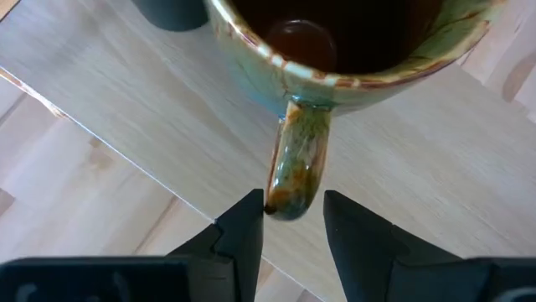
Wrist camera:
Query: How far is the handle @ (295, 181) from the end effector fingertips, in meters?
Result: 0.021
